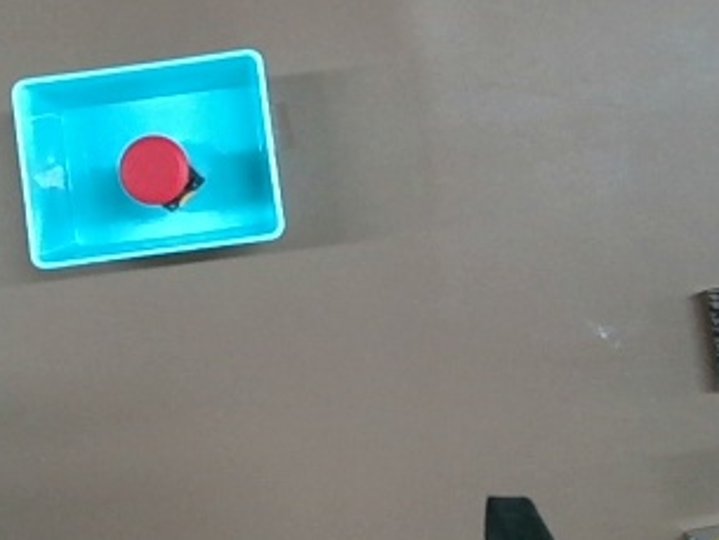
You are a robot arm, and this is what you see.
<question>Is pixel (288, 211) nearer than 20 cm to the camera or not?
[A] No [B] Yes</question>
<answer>[A]</answer>
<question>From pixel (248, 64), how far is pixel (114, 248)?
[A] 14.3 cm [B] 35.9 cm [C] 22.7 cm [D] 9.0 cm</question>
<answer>[A]</answer>
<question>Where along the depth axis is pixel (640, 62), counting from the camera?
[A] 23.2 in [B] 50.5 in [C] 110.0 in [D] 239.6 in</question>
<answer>[A]</answer>
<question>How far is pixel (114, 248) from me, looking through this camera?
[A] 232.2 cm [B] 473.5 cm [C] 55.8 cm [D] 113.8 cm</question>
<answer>[C]</answer>
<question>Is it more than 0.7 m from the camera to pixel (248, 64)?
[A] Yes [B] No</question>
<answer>[B]</answer>
